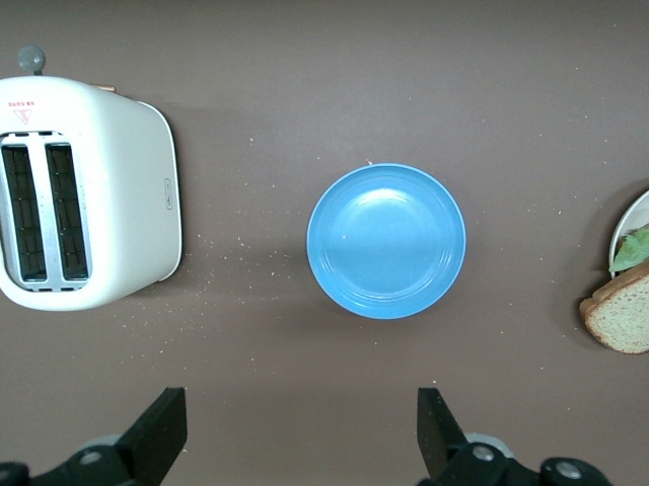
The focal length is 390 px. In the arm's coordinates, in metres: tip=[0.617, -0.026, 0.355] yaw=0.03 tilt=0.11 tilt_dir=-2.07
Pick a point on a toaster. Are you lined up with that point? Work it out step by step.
Toaster: pixel (91, 235)
Spot straight below the gripper: (335, 244)
Gap right in the picture ≈ -0.220 m
Gap up in the picture ≈ 0.041 m
Picture right, in the arm's axes = (cos(yaw), sin(yaw)) = (cos(0.03), sin(0.03)) = (1.000, 0.030)
Picture up, in the arm's axes = (-sin(yaw), cos(yaw)) = (-0.030, 1.000)
Move = gap right · picture right + gap up · picture up = -0.220 · (1.000, 0.030) + 0.041 · (-0.030, 1.000) = (-0.221, 0.034) m
New position = tip + move = (0.617, -0.026) + (-0.221, 0.034) = (0.396, 0.008) m
Length of the move = √((-0.221)² + 0.034²) = 0.224 m
Lined up (within 0.02 m)? 0.224 ≥ 0.02, so no
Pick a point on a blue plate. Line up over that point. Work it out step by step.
Blue plate: pixel (386, 235)
Spot straight below the gripper: (335, 244)
Gap right in the picture ≈ 0.066 m
Gap up in the picture ≈ 0.011 m
Picture right, in the arm's axes = (cos(yaw), sin(yaw)) = (cos(0.03), sin(0.03)) = (1.000, 0.030)
Picture up, in the arm's axes = (-sin(yaw), cos(yaw)) = (-0.030, 1.000)
Move = gap right · picture right + gap up · picture up = 0.066 · (1.000, 0.030) + 0.011 · (-0.030, 1.000) = (0.066, 0.013) m
New position = tip + move = (0.617, -0.026) + (0.066, 0.013) = (0.683, -0.013) m
Length of the move = √(0.066² + 0.013²) = 0.067 m
Lined up before the move (within 0.02 m)? 0.067 ≥ 0.02, so no
